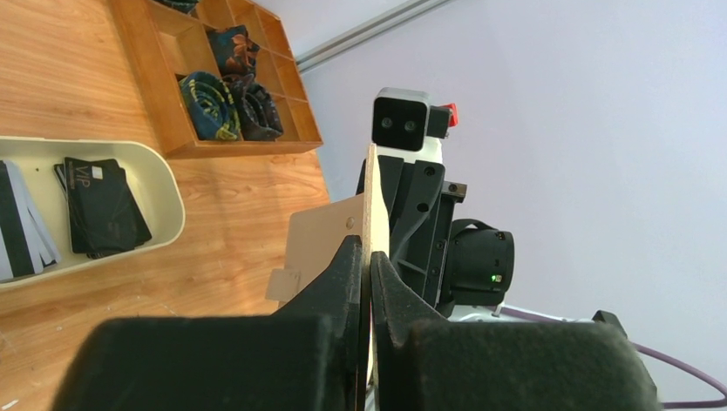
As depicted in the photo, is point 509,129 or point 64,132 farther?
point 509,129

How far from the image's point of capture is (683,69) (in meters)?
0.656

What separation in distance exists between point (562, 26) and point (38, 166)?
2.740 feet

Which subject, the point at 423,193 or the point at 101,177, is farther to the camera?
the point at 101,177

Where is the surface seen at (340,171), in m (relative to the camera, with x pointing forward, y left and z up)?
(0.893, 0.054, 0.081)

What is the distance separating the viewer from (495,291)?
302mm

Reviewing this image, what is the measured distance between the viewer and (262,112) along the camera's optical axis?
1.804ft

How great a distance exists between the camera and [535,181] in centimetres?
74.7

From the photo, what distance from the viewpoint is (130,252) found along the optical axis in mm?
319

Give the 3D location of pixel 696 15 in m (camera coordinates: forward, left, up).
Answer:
(0.647, -0.588, 0.336)

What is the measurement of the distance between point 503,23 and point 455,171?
31.5 cm

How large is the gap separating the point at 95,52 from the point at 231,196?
0.218 meters

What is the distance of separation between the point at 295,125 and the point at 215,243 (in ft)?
0.891

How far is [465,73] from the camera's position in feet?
2.586

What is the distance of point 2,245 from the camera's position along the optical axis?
267 millimetres

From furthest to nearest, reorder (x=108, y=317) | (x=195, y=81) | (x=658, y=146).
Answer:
1. (x=658, y=146)
2. (x=195, y=81)
3. (x=108, y=317)

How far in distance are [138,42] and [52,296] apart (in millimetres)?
285

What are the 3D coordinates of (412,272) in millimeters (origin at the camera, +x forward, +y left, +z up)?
(245, -32, -43)

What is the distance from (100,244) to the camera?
12.94 inches

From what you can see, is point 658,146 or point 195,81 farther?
point 658,146

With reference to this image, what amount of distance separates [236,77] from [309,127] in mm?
221

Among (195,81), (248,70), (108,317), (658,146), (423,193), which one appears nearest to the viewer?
(423,193)

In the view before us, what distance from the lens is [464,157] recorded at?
0.794 m
